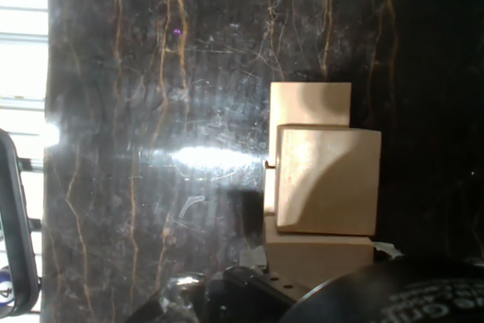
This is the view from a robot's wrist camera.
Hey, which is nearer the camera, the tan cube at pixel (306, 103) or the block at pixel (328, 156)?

The block

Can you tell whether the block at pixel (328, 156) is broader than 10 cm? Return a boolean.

False

